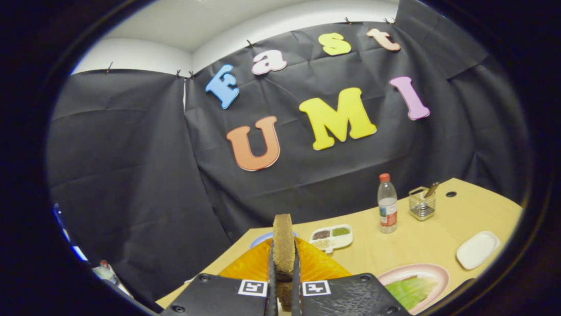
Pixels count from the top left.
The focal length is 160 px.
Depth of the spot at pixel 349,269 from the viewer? Close to 29.8 cm.
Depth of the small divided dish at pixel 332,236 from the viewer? Close to 50.4 cm.
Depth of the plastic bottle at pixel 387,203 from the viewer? Close to 39.3 cm.
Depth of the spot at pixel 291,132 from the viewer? Close to 85.4 cm.
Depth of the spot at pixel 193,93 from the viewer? Close to 96.3 cm.
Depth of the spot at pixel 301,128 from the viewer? Close to 84.2 cm.
